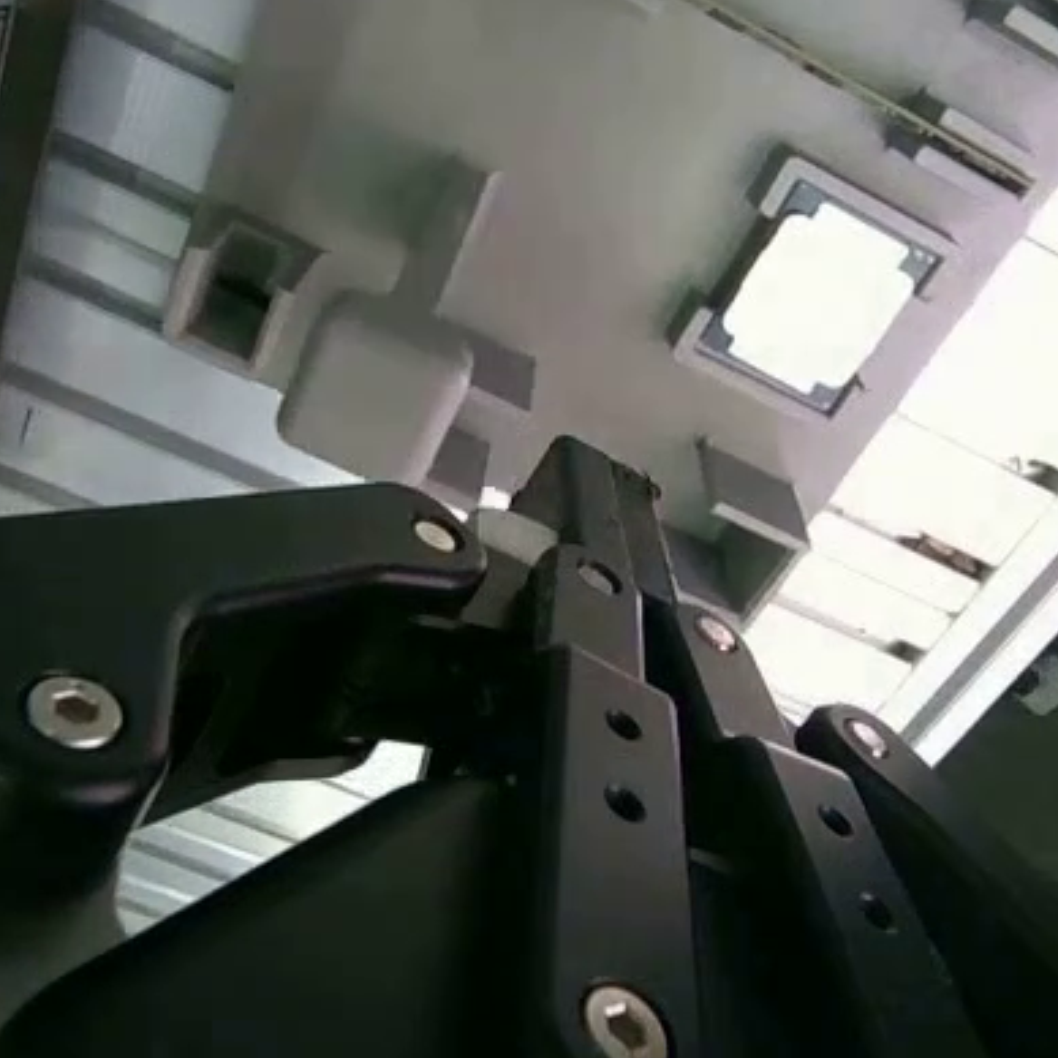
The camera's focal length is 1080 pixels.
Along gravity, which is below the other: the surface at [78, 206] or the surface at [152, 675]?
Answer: It's the surface at [78, 206].
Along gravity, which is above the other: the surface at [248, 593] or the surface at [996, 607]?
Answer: It's the surface at [248, 593].
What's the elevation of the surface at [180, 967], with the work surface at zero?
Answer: It's 284 millimeters up.
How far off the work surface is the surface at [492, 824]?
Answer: Its height is 262 millimeters.
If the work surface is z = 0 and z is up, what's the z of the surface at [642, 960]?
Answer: Its height is 278 millimeters.
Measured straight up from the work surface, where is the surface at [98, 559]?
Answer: Its height is 252 millimeters.
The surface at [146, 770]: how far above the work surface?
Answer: It's 272 millimeters up.
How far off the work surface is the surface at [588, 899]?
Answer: It's 275 millimeters up.
